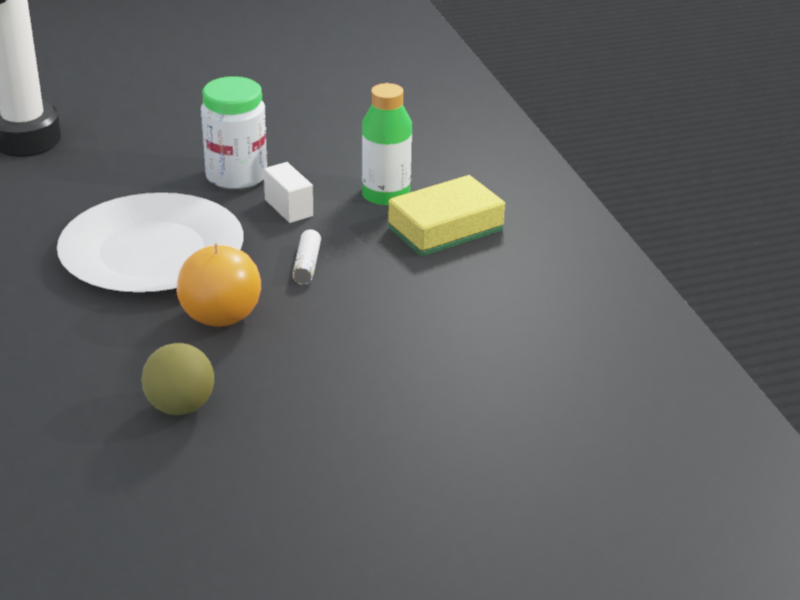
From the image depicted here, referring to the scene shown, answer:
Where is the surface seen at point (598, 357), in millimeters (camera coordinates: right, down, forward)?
(169, 49, 1171)

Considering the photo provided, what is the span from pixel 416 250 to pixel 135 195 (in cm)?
28.6

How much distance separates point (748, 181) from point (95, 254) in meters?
2.147

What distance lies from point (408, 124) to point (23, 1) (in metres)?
0.404

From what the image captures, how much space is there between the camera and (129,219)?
4.356 ft

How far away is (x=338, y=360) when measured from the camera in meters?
1.162

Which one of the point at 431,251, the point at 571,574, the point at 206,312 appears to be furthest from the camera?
the point at 431,251

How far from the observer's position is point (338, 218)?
4.426 ft

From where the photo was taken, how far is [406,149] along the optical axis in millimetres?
1347

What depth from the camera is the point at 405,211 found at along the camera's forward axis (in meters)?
1.299

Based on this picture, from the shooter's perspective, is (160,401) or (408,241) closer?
(160,401)

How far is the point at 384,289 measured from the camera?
125.0 centimetres

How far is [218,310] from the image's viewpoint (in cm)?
116.3

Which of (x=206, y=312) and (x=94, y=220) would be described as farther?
(x=94, y=220)

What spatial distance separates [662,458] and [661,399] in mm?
73

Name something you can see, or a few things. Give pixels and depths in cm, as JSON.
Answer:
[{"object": "block", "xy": [288, 192], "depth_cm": 131.9}, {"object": "jar", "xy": [234, 133], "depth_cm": 134.7}]

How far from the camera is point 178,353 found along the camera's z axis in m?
1.072

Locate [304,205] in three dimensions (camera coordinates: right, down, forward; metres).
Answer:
(-0.093, -0.092, 1.338)
